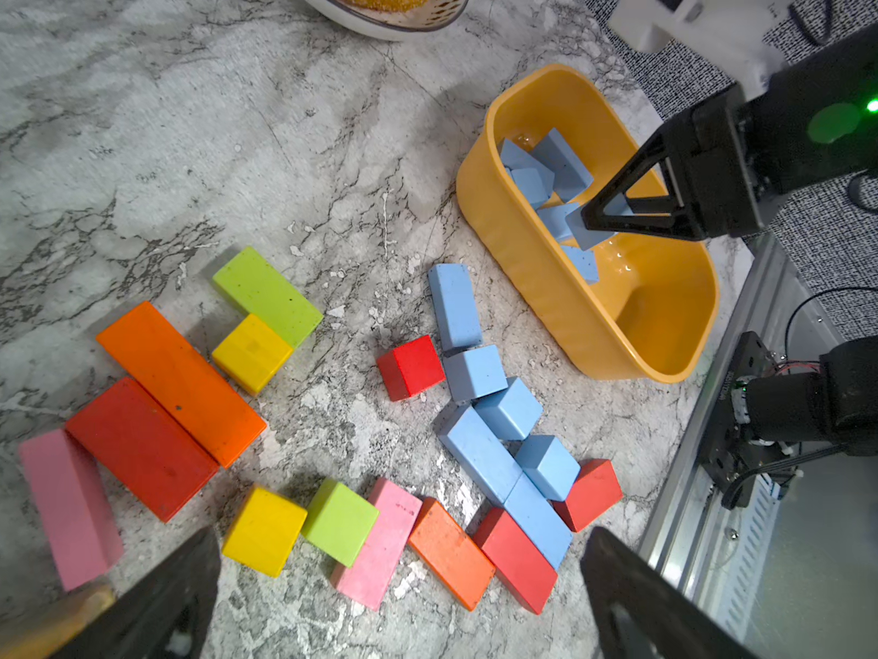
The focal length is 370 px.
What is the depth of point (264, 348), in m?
0.192
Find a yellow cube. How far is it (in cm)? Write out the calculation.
Location: (264, 531)
Opposite edges: (236, 518), (293, 545)
Span in pixels = √((293 - 236)² + (545 - 518)²) = 63 px
Actual span ≈ 2.9 cm
Distance = focal length × actual span / span in pixels = 370 × 2.9 / 63 = 17.0 cm
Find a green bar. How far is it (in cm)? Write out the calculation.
Location: (257, 286)
Opposite edges: (229, 261), (308, 335)
Span in pixels = √((308 - 229)² + (335 - 261)²) = 108 px
Actual span ≈ 5.9 cm
Distance = focal length × actual span / span in pixels = 370 × 5.9 / 108 = 20.2 cm
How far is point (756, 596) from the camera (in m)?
0.347
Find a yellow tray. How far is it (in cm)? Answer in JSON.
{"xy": [656, 312], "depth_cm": 34.6}
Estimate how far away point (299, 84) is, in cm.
26.8
